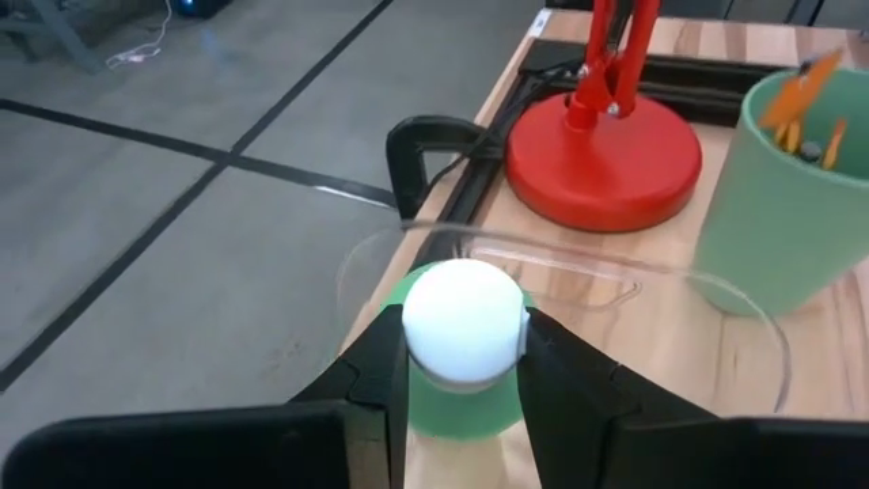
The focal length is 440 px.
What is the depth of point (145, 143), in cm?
192.6
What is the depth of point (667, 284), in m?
0.289
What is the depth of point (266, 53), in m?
2.366
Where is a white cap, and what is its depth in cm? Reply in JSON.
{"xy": [466, 314], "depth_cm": 9.2}
